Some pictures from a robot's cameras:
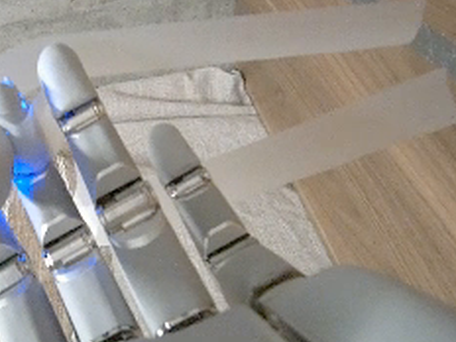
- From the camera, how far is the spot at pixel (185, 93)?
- Around 888mm.
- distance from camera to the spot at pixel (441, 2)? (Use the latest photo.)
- Its depth is about 375mm.
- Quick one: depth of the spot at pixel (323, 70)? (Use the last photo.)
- Close to 562mm.
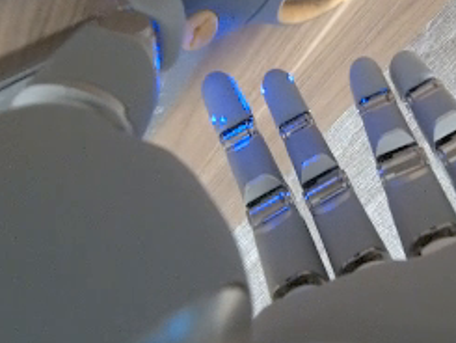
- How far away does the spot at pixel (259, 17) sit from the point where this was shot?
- It's about 163mm away.
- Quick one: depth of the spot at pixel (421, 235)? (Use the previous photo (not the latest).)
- It's about 416mm away.
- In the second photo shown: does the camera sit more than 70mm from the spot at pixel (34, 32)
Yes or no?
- Yes.
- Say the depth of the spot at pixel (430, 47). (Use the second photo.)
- Its depth is about 348mm.
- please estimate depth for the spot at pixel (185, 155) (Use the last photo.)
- I'd say 274mm.
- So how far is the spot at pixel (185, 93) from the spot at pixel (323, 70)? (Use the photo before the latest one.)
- Roughly 371mm.
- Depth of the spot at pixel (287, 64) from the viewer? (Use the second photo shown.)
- Approximately 250mm.
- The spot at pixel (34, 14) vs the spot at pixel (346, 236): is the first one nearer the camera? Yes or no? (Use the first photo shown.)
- No.
